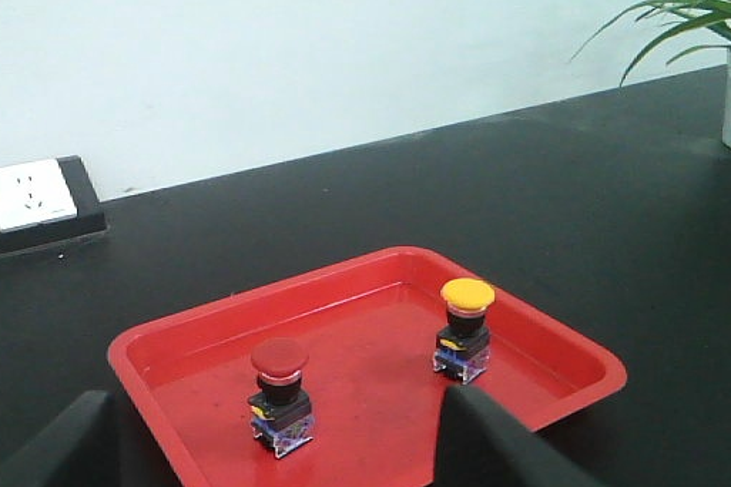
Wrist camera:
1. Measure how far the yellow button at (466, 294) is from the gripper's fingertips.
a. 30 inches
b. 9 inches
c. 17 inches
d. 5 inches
c
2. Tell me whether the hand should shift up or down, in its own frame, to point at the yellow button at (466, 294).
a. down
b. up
a
